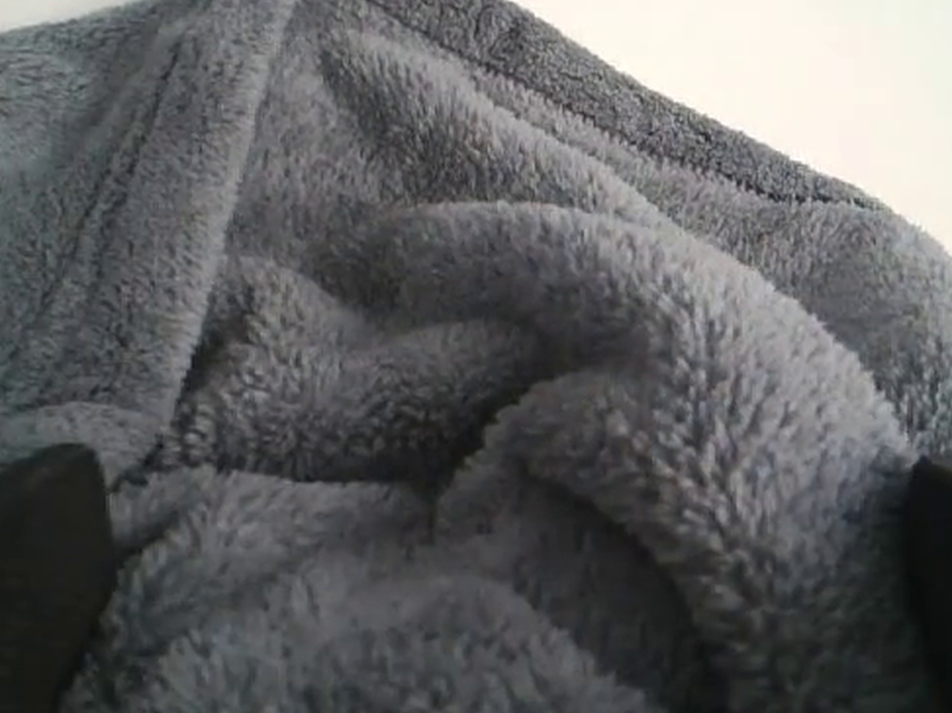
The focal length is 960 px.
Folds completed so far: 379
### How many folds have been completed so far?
379 folds

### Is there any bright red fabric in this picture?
No, there isn't.

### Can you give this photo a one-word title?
Softness

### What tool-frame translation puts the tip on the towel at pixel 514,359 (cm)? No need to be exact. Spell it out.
Right by zero centimetres, up by one centimetre, forward by four centimetres

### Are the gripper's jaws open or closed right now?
They're open.

